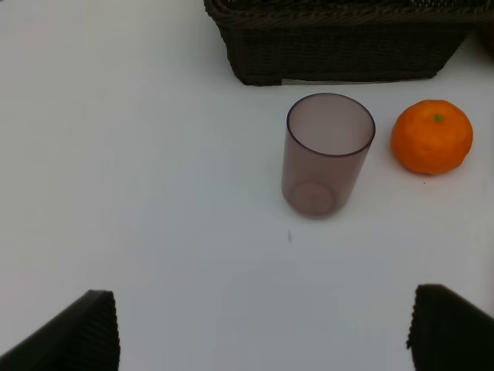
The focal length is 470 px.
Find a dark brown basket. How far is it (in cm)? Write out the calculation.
Location: (340, 46)
Edge pixels: (225, 43), (461, 43)
Apparent size = 461 - 225 = 236 px
Physical size ≈ 24.0 cm
Depth = focal length × physical size / apparent size = 470 × 24.0 / 236 = 47.8 cm
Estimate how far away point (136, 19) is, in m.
0.595
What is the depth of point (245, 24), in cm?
45.0
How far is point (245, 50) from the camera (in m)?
0.482
